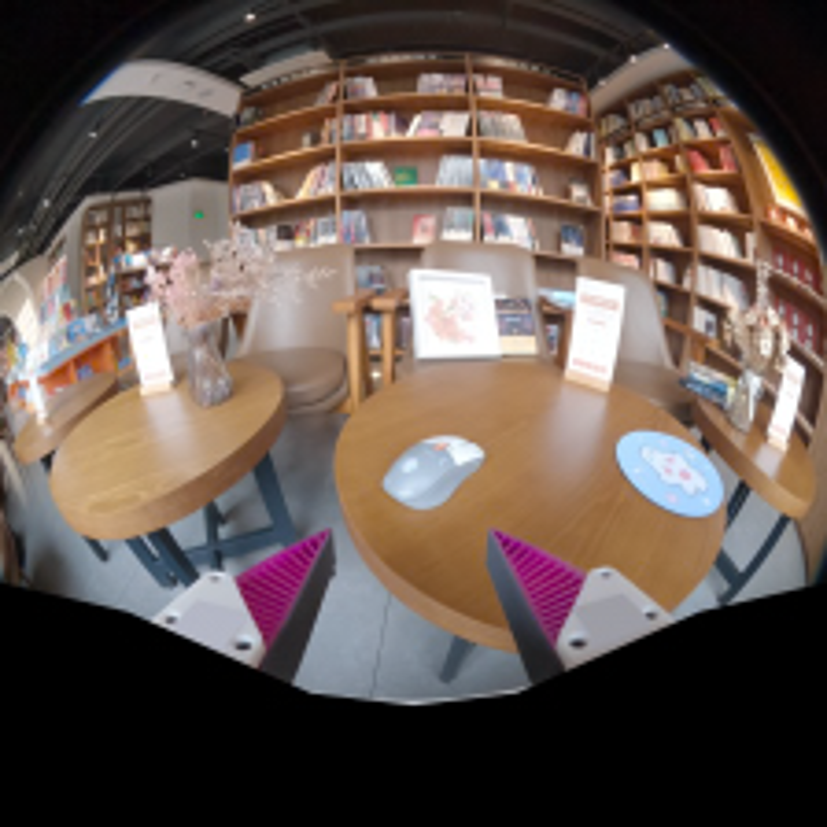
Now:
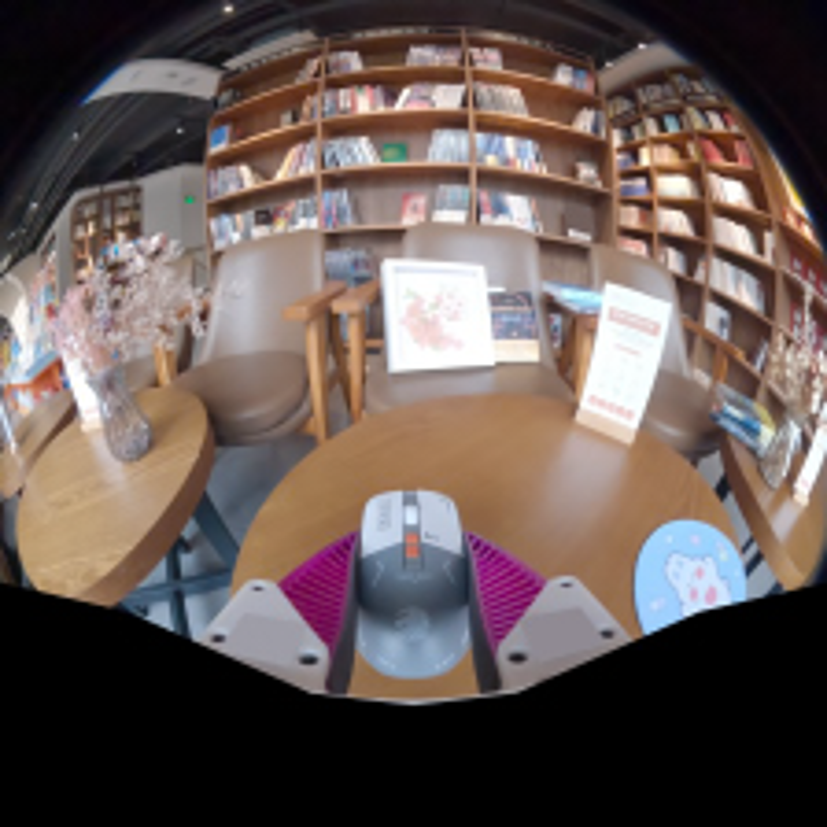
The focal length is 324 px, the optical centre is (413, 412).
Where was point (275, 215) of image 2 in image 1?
[296, 232]
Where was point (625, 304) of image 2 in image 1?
[593, 290]
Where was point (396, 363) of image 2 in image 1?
[422, 351]
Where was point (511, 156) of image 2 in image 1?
[510, 180]
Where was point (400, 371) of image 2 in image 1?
[425, 357]
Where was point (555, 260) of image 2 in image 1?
[551, 275]
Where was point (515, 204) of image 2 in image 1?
[514, 225]
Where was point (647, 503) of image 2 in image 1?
[621, 421]
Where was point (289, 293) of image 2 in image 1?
[324, 297]
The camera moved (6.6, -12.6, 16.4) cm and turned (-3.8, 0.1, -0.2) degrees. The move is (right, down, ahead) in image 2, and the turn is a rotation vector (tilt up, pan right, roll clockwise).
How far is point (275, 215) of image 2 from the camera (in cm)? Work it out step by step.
Match in image 1: (296, 232)
Lens distortion: too large to triangulate
Depth ≈ 163.7 cm
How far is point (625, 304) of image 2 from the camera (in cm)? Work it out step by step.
Match in image 1: (593, 290)
Lens distortion: too large to triangulate
Depth ≈ 34.8 cm
